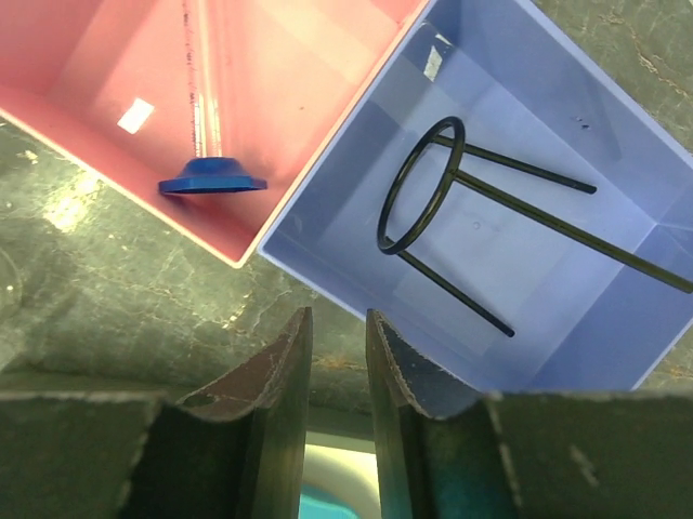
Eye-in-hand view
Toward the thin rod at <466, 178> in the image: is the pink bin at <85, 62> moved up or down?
down
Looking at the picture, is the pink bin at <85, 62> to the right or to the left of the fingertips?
left
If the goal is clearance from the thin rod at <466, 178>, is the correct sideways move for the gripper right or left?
left
